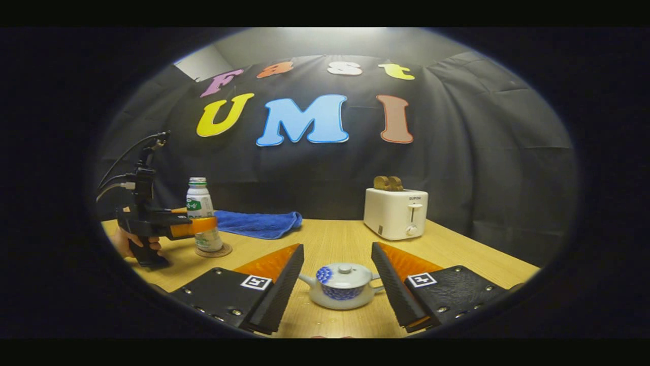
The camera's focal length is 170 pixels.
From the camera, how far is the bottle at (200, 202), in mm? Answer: 230 mm
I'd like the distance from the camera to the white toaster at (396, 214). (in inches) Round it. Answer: 14 in
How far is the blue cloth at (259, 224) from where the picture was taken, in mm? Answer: 436 mm
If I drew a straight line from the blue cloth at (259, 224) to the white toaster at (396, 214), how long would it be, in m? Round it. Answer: 0.38 m
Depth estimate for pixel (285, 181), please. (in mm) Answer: 590 mm
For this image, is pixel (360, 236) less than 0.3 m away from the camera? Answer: no
